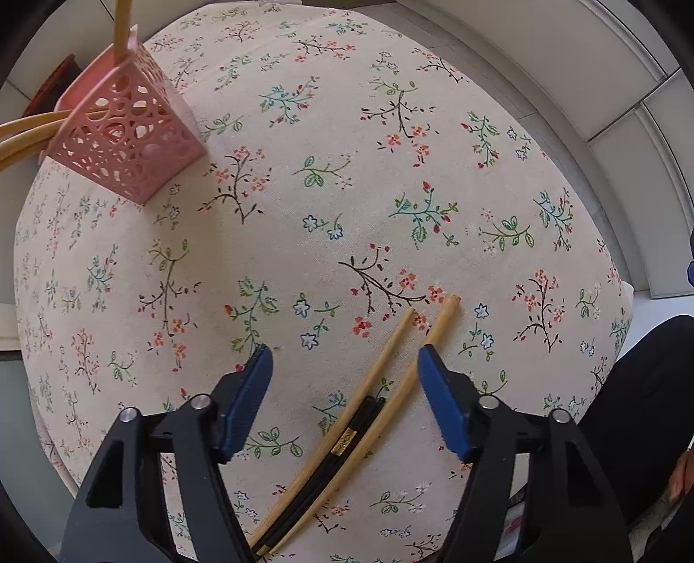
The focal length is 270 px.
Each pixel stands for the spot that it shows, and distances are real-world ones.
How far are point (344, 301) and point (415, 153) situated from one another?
104mm

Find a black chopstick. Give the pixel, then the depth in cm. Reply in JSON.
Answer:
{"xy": [342, 451], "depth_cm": 13.2}

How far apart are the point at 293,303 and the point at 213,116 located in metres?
0.159

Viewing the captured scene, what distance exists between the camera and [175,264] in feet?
0.480

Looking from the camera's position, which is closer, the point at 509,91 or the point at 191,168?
the point at 191,168

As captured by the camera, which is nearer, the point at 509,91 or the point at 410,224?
the point at 410,224

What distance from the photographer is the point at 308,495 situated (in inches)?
5.07

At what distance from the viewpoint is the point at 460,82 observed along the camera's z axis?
0.531 ft

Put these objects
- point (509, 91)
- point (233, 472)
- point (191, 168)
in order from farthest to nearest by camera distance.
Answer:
1. point (509, 91)
2. point (191, 168)
3. point (233, 472)

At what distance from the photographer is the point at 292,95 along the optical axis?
159 mm

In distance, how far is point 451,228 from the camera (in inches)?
5.88

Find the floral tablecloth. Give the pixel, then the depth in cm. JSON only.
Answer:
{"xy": [347, 195], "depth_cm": 15.1}

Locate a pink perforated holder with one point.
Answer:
(126, 139)

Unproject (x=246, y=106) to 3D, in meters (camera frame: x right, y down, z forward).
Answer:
(-0.075, -0.133, 0.158)

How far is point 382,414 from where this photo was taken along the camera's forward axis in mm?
136

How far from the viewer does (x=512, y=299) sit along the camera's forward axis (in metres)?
0.146

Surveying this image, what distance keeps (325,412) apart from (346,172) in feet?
0.463

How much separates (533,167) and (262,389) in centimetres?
22.8

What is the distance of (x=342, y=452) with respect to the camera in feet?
0.431

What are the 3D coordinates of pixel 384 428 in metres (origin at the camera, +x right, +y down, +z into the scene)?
(0.021, 0.083, 0.137)
